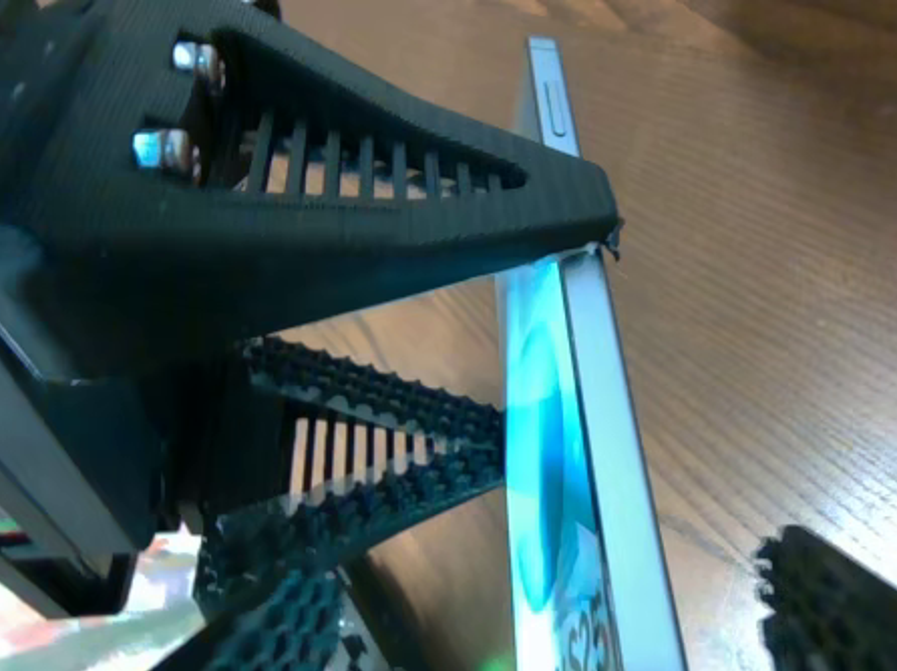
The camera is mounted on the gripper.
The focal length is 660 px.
Distance from the claw tips to the phone at pixel (596, 619) is estimated at 2.5 cm.
